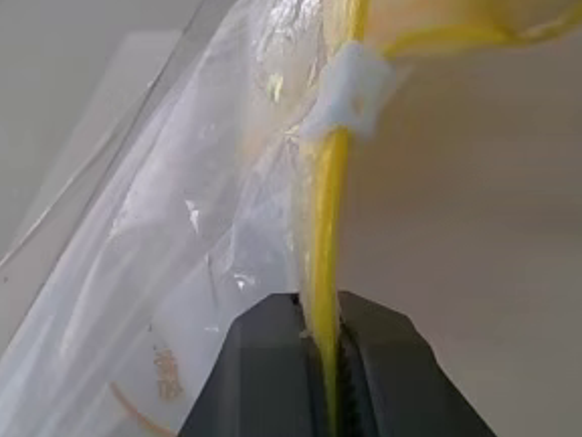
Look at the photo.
[request] Camera-to-spot at pixel [447, 411] range (mm)? Answer in a sentence.
[reply] Along the camera's viewing axis, the spot at pixel [447, 411] is 71mm out.
[request] Let me know the depth of the spot at pixel [130, 39]. Report lengths in mm. Answer in a sentence.
[reply] The depth of the spot at pixel [130, 39] is 321mm.
[request] So how far away from us is the spot at pixel [178, 5] in this picture (mm)? Answer in a sentence.
[reply] The estimated depth of the spot at pixel [178, 5] from the camera is 318mm.
[request] How far is the spot at pixel [7, 304] from me, looking through this camera (mm)? Answer in a sentence.
[reply] In camera coordinates, the spot at pixel [7, 304] has a depth of 264mm.
[request] So how far away from us is the spot at pixel [45, 189] in this picture (mm)? Answer in a sentence.
[reply] From the look of it, the spot at pixel [45, 189] is 291mm from the camera.
